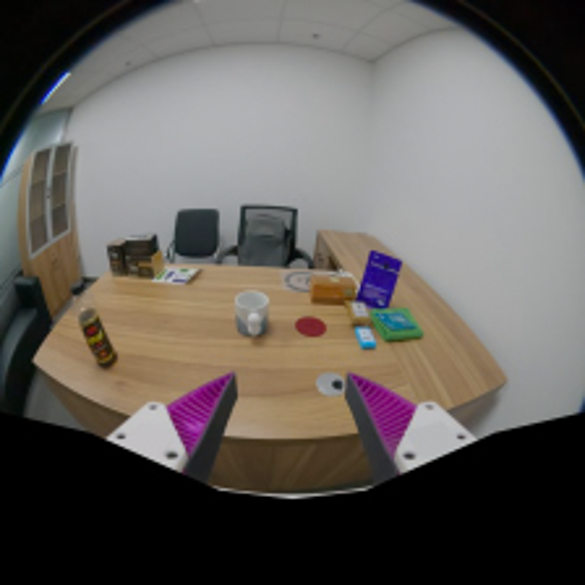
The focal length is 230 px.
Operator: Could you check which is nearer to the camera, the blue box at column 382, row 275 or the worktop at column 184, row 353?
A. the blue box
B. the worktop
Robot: B
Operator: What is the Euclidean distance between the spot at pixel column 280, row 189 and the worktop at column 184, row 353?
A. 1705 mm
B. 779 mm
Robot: A
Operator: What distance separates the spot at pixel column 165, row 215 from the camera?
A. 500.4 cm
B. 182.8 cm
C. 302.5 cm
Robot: B
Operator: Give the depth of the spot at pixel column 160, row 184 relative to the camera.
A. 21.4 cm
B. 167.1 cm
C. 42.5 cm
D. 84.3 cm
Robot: B
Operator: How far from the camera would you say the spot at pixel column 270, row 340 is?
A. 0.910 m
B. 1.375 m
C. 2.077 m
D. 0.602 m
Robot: D
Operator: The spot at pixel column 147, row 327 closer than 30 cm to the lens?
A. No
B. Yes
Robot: A
